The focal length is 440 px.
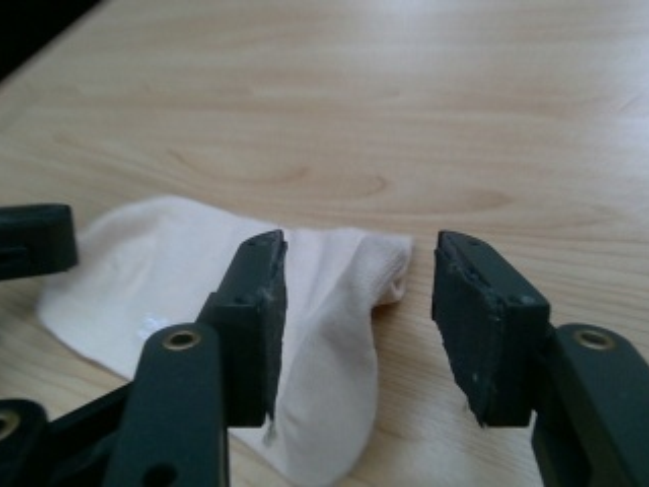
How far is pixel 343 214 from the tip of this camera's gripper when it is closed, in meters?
0.080

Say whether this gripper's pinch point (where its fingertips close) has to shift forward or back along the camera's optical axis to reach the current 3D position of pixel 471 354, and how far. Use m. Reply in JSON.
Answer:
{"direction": "back", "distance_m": 0.030}

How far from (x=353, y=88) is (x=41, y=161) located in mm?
225

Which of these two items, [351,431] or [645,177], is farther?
[645,177]

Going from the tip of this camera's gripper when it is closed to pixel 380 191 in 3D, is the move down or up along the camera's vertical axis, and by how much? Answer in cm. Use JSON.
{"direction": "up", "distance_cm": 2.9}

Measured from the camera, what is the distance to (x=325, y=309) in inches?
5.81

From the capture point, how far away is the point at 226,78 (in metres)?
0.298

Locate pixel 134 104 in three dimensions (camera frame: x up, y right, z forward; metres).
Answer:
(0.100, -0.136, 0.317)

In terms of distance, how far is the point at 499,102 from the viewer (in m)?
0.203

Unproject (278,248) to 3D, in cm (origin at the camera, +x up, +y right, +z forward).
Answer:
(-0.1, -1.0, 9.4)

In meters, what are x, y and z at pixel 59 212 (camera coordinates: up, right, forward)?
(0.014, -0.120, 0.200)

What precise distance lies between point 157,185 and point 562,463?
0.759ft

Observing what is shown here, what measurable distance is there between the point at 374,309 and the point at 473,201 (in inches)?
2.34

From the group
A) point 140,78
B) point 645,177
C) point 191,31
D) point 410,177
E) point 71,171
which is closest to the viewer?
point 645,177

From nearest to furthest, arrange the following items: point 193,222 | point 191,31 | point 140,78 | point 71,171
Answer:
point 193,222 < point 71,171 < point 140,78 < point 191,31

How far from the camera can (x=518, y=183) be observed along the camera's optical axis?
172mm

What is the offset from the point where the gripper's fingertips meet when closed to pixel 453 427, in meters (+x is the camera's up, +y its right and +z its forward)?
(-0.047, 0.028, 0.015)

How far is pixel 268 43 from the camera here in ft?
1.018

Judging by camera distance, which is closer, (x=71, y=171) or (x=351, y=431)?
(x=351, y=431)

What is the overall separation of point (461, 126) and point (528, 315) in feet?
0.487

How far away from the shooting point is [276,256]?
0.090 metres

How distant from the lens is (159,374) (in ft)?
0.198

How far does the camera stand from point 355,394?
135mm

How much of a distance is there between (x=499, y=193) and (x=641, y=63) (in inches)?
3.71

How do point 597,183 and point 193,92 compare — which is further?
point 193,92

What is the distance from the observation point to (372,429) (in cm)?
13.3

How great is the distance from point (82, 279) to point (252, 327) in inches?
7.11
